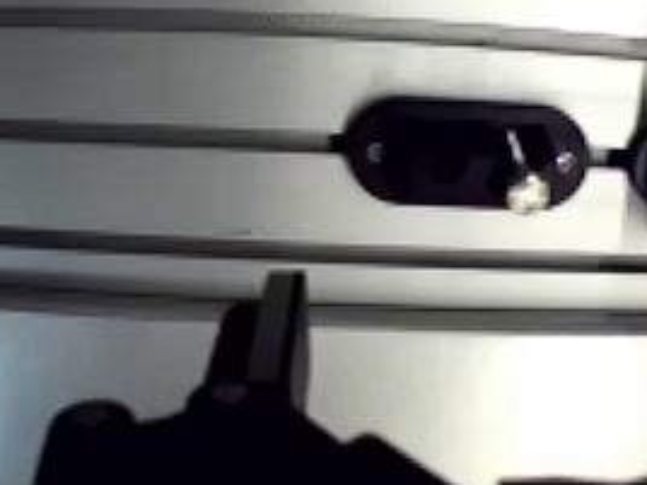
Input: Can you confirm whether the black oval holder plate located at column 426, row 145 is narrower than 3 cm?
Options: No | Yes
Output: No
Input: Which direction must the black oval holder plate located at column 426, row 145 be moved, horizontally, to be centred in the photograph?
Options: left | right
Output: left
